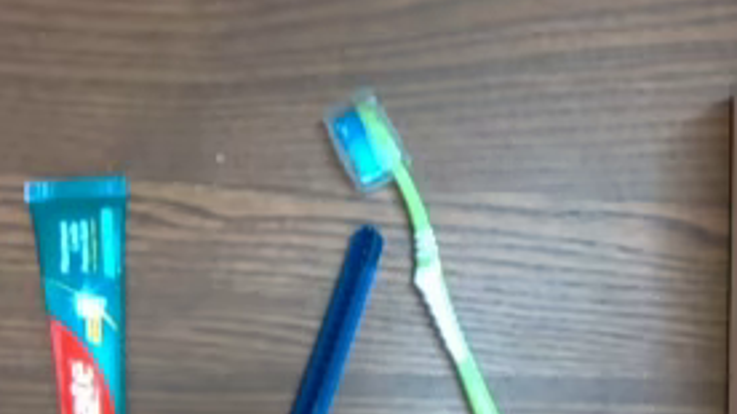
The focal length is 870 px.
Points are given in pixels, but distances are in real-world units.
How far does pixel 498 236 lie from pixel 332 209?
0.216ft

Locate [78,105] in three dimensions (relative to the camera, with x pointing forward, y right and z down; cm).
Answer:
(35.1, -10.9, -3.8)

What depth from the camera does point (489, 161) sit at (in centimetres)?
35.0

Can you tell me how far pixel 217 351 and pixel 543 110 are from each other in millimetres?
161

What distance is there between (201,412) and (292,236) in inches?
2.89

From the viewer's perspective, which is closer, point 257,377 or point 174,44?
point 257,377

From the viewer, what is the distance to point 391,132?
13.46 inches

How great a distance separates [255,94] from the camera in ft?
1.161

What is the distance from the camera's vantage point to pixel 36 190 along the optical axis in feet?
1.097

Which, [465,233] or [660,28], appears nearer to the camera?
[465,233]

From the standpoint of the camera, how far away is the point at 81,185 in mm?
337

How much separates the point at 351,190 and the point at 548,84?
94 mm

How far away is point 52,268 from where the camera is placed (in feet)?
1.058

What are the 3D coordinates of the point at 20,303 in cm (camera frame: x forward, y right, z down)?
(33.2, -12.6, 3.6)

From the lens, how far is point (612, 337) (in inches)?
13.13

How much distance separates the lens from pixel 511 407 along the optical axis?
326 mm

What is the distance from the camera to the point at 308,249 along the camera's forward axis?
0.339 m

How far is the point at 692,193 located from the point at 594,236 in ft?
0.155

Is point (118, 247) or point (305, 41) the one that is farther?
point (305, 41)

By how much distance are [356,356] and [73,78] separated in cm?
15.3

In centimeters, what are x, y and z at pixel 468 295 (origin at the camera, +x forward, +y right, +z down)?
(33.6, 4.0, 3.5)
